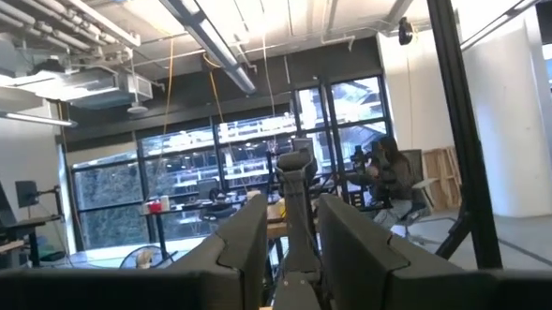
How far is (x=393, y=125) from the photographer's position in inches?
177.31

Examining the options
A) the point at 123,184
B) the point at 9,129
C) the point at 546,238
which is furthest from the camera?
the point at 123,184

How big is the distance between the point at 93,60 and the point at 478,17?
4.669m

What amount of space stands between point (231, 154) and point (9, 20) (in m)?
2.838

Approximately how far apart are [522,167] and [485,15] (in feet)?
6.240

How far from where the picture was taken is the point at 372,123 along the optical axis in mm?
4592

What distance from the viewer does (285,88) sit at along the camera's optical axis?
464.7cm

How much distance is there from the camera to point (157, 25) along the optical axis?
354.9 cm

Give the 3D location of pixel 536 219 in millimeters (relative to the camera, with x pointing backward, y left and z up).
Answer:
(-3802, -3231, -804)

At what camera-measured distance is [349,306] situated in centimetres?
7.8

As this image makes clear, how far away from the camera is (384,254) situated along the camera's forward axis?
6.4cm

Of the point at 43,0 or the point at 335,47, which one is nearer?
the point at 43,0

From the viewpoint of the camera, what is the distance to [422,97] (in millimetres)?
4446

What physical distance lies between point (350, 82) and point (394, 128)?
3.089 ft

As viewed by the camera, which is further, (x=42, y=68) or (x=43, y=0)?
(x=42, y=68)

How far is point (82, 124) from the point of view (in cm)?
480.7

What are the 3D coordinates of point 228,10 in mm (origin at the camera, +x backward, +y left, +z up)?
(-3345, 532, 1601)

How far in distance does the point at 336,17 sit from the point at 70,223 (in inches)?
194.82

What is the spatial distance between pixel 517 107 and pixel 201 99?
423.9 centimetres

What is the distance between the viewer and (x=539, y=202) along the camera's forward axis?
375.0 centimetres

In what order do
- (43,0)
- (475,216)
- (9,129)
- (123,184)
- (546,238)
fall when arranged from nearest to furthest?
(475,216) → (43,0) → (546,238) → (9,129) → (123,184)

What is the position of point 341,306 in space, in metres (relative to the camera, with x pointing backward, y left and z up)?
(-0.083, -0.018, -0.041)

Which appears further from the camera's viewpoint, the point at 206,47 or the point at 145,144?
the point at 145,144
